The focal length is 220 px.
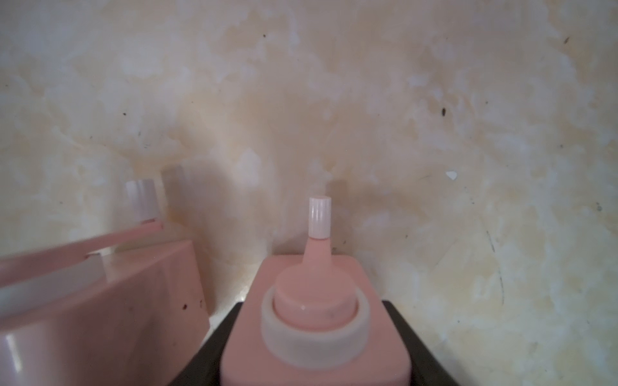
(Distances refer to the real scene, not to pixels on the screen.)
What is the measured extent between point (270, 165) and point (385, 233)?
81 mm

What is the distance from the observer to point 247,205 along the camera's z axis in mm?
130

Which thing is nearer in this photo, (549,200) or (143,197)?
(143,197)

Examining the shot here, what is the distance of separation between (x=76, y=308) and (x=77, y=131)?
112 mm

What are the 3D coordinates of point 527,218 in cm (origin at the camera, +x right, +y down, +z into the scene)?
(13.8, 1.7, 13.9)

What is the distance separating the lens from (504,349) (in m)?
0.144

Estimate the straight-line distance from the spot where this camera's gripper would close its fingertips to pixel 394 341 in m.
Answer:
0.039

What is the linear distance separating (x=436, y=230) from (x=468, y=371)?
0.093 m

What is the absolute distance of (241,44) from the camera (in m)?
0.124

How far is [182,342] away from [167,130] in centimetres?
10.4

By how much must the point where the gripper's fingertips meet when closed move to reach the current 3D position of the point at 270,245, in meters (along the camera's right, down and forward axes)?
(-0.025, -0.019, 0.037)

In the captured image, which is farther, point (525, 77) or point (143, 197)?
point (525, 77)

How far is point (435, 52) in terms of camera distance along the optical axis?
12.9 centimetres

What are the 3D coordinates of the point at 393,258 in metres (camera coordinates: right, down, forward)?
(0.051, 0.040, 0.137)

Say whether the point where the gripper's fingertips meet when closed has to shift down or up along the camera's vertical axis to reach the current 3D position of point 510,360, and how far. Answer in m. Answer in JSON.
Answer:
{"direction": "down", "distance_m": 0.056}

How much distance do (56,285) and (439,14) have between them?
0.205 m

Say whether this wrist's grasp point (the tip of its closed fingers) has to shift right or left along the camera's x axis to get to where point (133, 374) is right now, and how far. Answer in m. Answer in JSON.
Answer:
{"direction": "left", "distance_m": 0.060}

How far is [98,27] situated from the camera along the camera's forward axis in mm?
120

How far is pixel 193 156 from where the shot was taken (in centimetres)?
12.7

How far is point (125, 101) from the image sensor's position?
0.123m

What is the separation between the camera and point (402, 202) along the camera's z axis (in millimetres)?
134

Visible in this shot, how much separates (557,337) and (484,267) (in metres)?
0.071

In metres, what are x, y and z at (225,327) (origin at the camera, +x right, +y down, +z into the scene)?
(-0.031, 0.045, 0.076)

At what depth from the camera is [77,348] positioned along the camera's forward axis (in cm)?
5.9
